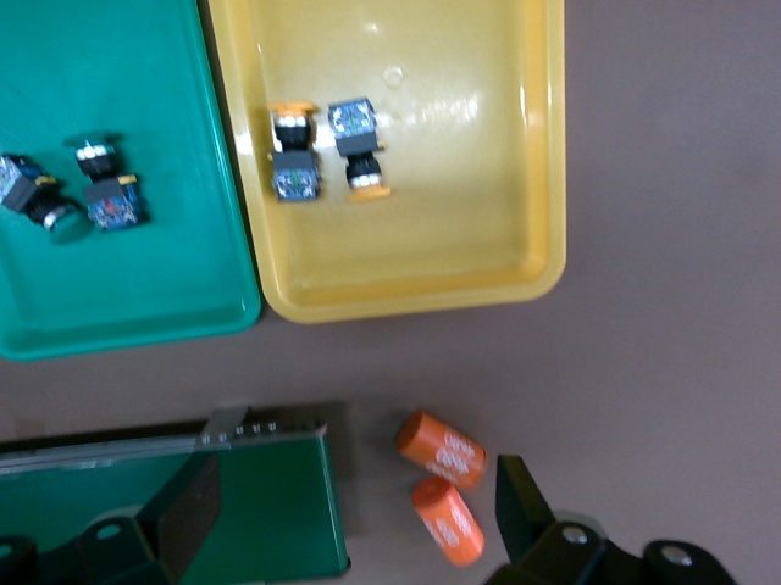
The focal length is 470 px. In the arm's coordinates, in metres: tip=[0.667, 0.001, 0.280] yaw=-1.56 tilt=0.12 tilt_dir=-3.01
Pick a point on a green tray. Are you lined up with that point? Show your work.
Green tray: at (120, 67)
Going straight down, the gripper lands at: (373, 292)
Gap right in the picture ≈ -0.204 m
Gap up in the picture ≈ 0.192 m
Picture right, in the arm's axes = (cos(yaw), sin(yaw)) = (cos(-1.56), sin(-1.56)) = (0.011, -1.000)
Picture up, in the arm's axes = (-sin(yaw), cos(yaw)) = (1.000, 0.011)
Move = gap right × picture right + gap up × picture up = -0.204 × (0.011, -1.000) + 0.192 × (1.000, 0.011) = (0.190, 0.206) m
Target = tip + move = (0.667, 0.001) + (0.190, 0.206) = (0.857, 0.207) m
Distance to move = √(0.190² + 0.206²) = 0.280 m
Lined up (within 0.02 m)? 0.280 ≥ 0.02, so no
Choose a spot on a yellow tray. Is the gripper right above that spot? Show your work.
Yellow tray: at (459, 76)
Going straight down, the gripper lands at: (373, 292)
Gap right in the picture ≈ 0.076 m
Gap up in the picture ≈ 0.181 m
Picture right, in the arm's axes = (cos(yaw), sin(yaw)) = (cos(-1.56), sin(-1.56)) = (0.011, -1.000)
Picture up, in the arm's axes = (-sin(yaw), cos(yaw)) = (1.000, 0.011)
Move = gap right × picture right + gap up × picture up = 0.076 × (0.011, -1.000) + 0.181 × (1.000, 0.011) = (0.182, -0.074) m
Target = tip + move = (0.667, 0.001) + (0.182, -0.074) = (0.849, -0.073) m
Distance to move = √(0.182² + (-0.074)²) = 0.196 m
Lined up (within 0.02 m)? 0.196 ≥ 0.02, so no
